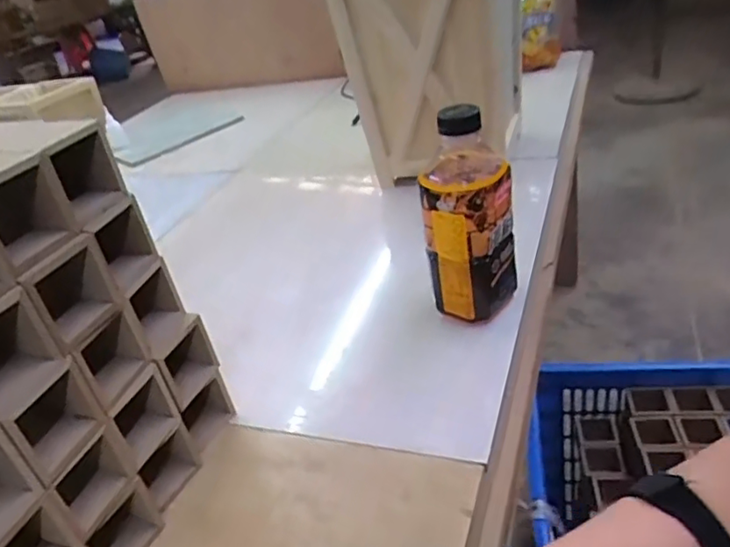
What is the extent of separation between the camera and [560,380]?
0.963m

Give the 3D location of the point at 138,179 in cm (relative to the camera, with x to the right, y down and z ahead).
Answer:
(-47.1, -19.6, 123.2)

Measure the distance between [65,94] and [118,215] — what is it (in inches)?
53.67

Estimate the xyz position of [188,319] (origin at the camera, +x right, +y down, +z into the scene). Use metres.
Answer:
(-0.155, 0.040, 0.519)

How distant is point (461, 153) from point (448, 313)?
16.6 centimetres

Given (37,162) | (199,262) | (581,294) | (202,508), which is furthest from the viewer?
(581,294)

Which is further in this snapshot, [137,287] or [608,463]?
[608,463]

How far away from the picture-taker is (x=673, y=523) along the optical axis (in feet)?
0.940

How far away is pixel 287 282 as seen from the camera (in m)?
0.776

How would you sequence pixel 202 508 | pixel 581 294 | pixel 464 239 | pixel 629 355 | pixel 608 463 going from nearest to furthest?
pixel 202 508
pixel 464 239
pixel 608 463
pixel 629 355
pixel 581 294

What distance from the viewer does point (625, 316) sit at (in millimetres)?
1634

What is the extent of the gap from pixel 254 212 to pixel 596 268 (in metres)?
1.139

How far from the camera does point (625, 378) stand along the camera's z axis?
95.8 centimetres

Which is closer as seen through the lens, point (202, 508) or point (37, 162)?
point (37, 162)

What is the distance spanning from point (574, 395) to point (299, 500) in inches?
25.37

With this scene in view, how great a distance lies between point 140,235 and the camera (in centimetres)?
48.0

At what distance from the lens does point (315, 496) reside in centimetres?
48.2

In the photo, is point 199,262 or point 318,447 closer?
point 318,447

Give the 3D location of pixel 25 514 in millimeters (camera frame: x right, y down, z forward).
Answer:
(-211, 150, 369)

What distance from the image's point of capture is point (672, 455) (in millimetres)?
831

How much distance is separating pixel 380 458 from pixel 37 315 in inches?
11.19

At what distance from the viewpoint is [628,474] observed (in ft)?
2.823

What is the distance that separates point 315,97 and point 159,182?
0.374m
